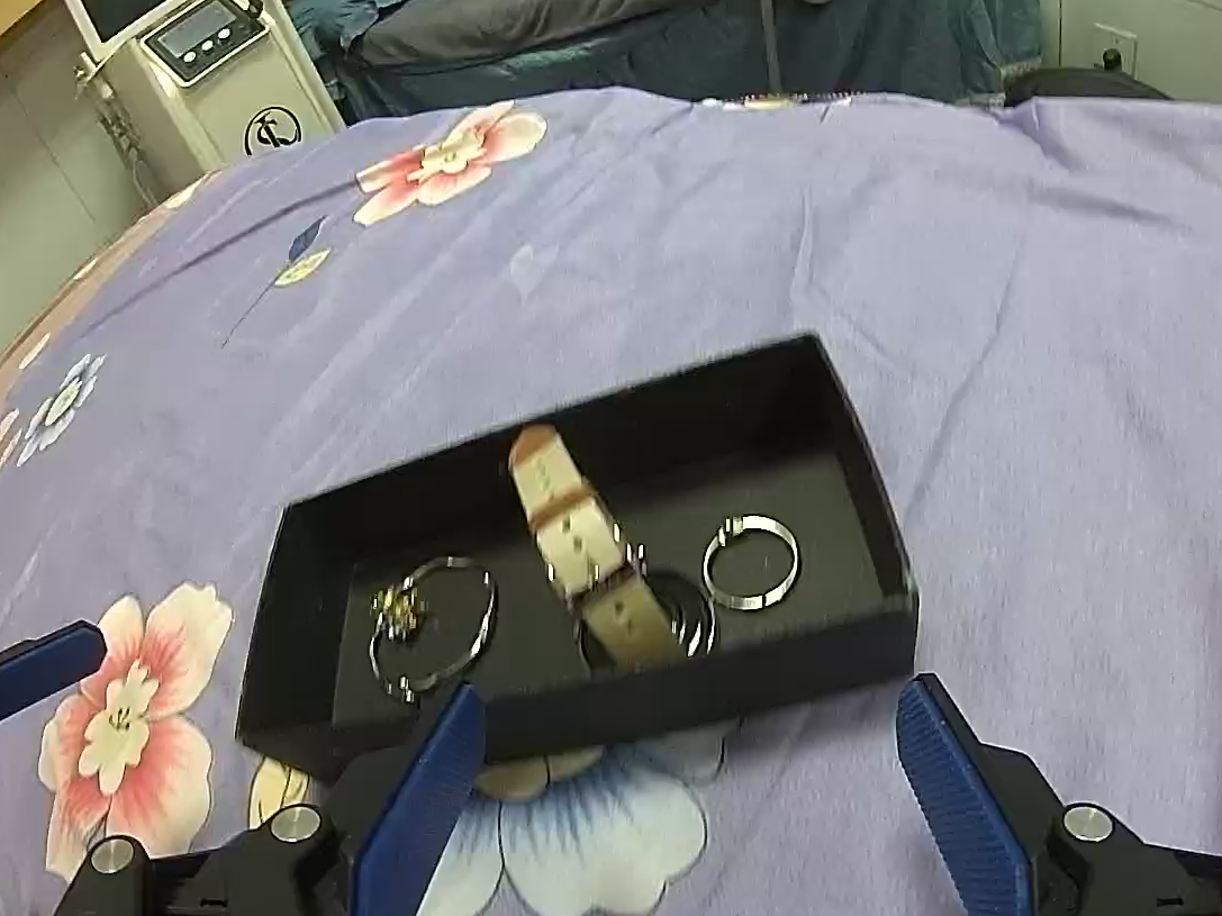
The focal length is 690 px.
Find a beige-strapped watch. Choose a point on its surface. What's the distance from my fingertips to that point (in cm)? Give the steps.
Where the fingertips would meet: pixel (691, 691), depth ≈ 12.9 cm
Beige-strapped watch: pixel (598, 572), depth ≈ 15.4 cm
Ahead = object depth - fingertip depth = 15.4 - 12.9 = 2.5 cm
Right of the fingertips ≈ -2.1 cm
Down from the fingertips ≈ -2.0 cm
Straight-line distance = √(ahead² + right² + down²) = √(2.5² + (-2.1)² + (-2.0)²) = 3.8 cm
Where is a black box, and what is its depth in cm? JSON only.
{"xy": [754, 431], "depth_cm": 22.3}
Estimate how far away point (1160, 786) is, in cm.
12.5
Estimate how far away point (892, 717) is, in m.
0.165
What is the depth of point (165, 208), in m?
0.716
